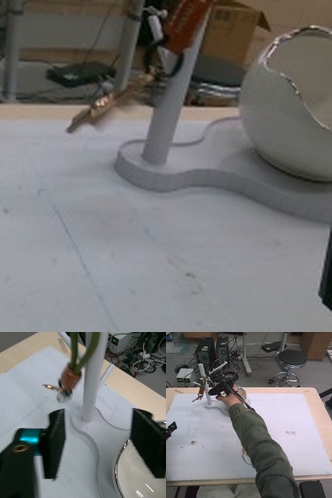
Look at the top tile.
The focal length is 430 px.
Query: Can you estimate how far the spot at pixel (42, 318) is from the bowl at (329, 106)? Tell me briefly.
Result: Estimated: 0.341 meters.
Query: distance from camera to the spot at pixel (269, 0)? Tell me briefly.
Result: About 3.158 meters.
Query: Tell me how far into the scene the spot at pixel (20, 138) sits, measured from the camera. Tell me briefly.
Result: Somewhere near 0.348 meters.
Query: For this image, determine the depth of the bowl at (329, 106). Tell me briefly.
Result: 0.437 meters.
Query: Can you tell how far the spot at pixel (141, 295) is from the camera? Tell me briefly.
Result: Roughly 0.230 meters from the viewpoint.
